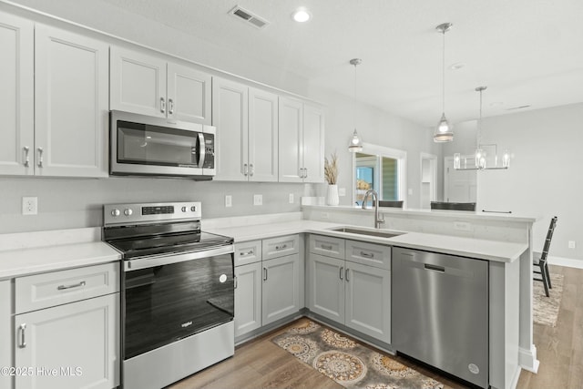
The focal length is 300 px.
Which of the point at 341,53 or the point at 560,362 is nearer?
the point at 560,362

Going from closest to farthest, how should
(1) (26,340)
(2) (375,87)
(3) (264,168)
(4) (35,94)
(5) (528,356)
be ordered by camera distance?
(1) (26,340) → (4) (35,94) → (5) (528,356) → (3) (264,168) → (2) (375,87)

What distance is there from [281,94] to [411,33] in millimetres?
1341

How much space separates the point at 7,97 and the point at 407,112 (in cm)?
564

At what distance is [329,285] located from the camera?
2756 millimetres

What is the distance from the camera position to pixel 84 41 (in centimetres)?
196

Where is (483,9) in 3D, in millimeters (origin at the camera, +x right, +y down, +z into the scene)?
(1524, -1469, 2422)

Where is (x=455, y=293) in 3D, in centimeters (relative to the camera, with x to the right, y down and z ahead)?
(106, 64, 196)

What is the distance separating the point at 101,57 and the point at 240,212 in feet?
5.78

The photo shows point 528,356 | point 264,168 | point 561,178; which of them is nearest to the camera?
point 528,356

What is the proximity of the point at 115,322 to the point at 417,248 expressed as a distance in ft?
6.55

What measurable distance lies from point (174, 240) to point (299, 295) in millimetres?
1309

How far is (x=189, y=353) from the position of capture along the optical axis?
2.08m

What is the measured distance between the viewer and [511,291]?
1945mm

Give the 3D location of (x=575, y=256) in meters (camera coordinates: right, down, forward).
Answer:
(4.78, 1.04, 5.13)

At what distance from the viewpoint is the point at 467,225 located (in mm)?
2465

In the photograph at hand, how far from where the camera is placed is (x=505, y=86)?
14.0 ft

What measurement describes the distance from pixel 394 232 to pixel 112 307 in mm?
2290

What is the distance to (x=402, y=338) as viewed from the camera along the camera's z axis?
7.39 feet

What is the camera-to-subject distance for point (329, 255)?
275cm

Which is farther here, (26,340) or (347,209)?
(347,209)

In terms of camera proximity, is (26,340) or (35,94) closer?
(26,340)

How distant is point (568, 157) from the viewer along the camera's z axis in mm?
5227
